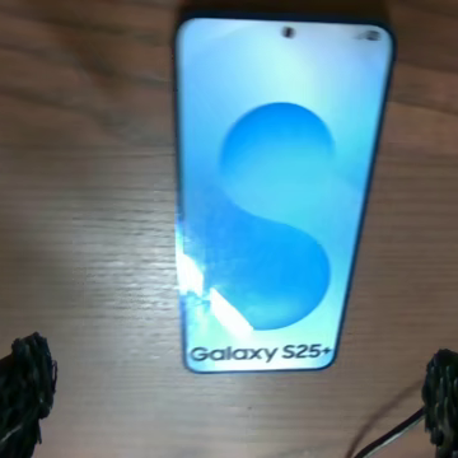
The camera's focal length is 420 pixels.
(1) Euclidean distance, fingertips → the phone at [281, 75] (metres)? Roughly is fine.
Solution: 0.10 m
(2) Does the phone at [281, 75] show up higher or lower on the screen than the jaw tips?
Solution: higher
